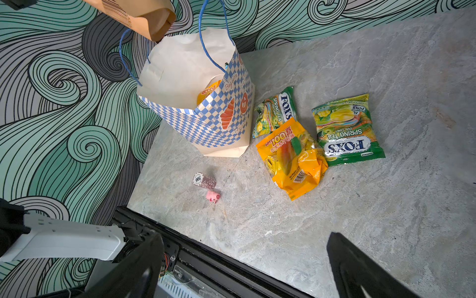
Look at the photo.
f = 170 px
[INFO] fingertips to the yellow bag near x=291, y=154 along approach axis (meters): 0.296
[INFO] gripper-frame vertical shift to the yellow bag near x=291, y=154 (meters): down 0.114
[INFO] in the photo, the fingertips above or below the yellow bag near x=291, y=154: below
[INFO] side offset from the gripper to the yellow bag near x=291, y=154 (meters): right 0.119
